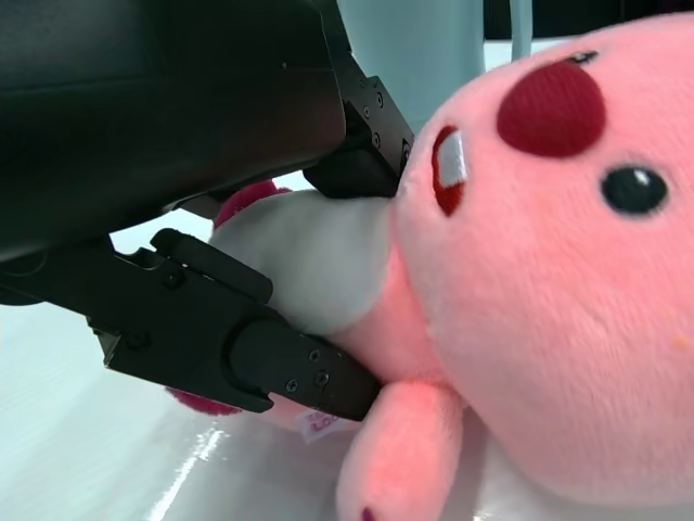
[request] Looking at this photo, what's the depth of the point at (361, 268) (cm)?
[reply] 10.1
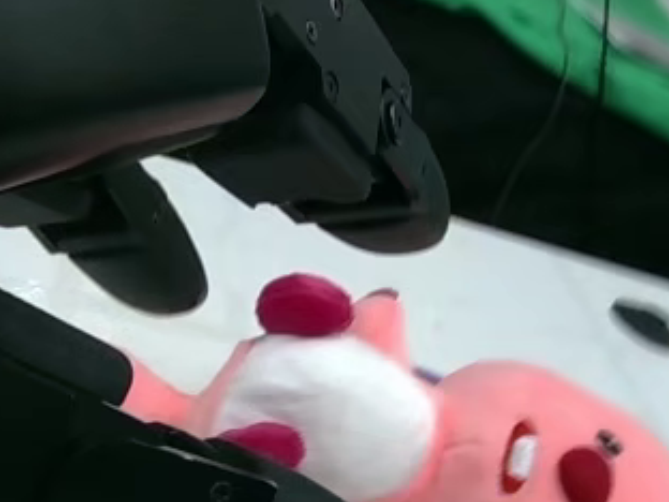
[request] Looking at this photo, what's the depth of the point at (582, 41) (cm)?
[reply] 91.8
